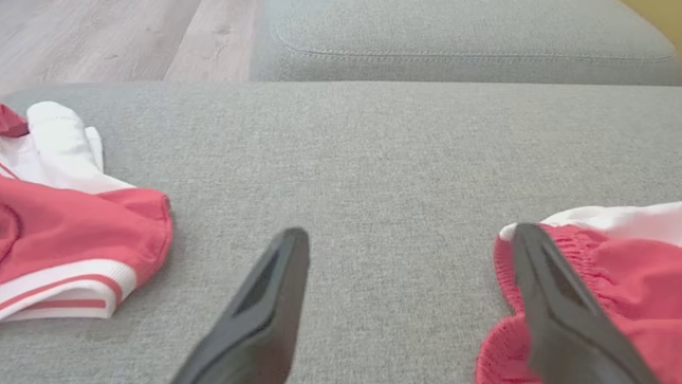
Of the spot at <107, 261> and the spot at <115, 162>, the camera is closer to the spot at <107, 261>.
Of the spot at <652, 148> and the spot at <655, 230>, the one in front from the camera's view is the spot at <655, 230>.
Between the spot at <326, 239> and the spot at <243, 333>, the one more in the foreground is the spot at <243, 333>.
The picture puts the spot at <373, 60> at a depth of 23 in.
